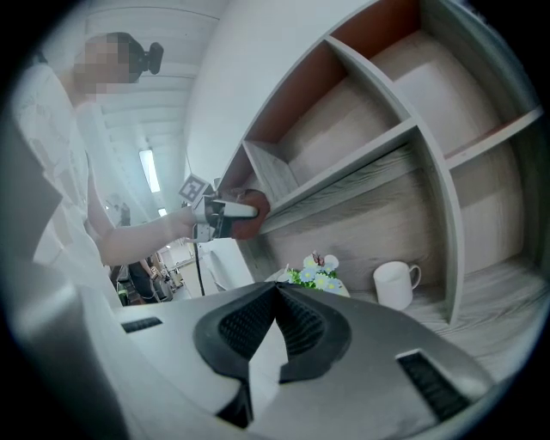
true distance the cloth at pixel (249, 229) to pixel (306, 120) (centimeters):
34.2
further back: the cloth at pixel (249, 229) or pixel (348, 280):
pixel (348, 280)
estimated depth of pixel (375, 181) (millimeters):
240
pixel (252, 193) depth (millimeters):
329
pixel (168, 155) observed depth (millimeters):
1793
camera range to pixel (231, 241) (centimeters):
100.6
